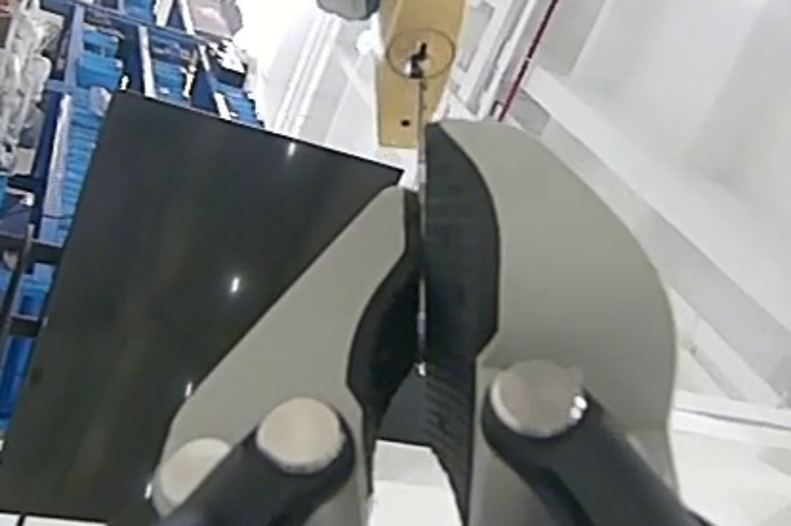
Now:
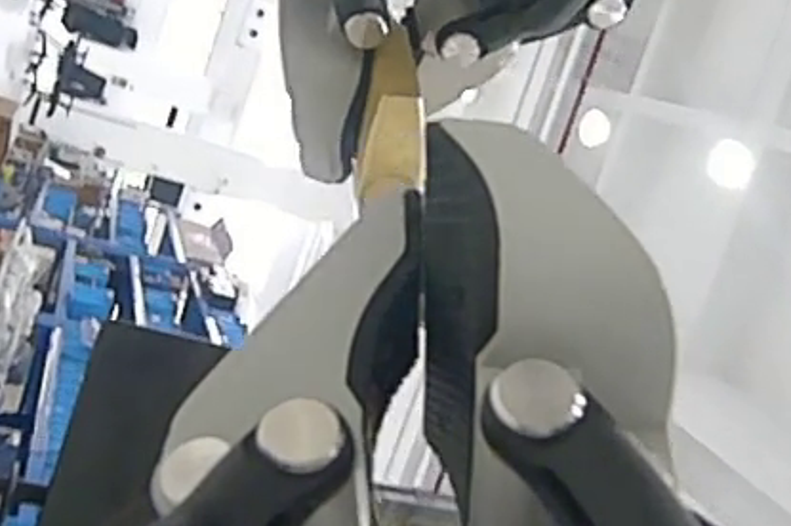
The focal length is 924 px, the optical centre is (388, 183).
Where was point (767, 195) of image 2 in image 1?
out of view
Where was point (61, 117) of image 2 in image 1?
out of view
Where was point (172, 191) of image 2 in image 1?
out of view
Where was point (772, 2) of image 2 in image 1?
out of view
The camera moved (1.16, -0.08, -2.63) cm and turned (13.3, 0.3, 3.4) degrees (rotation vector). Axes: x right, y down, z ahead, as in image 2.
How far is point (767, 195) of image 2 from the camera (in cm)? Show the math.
Match in image 1: out of view, so can't triangulate
Depth ≈ 434.5 cm
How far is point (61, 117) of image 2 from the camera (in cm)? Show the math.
Match in image 1: out of view, so can't triangulate
Depth ≈ 542.3 cm
